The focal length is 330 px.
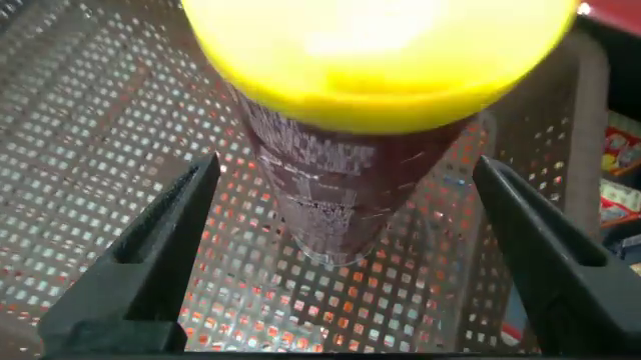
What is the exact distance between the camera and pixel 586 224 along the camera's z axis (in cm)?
17.4

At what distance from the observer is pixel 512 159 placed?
0.799 feet
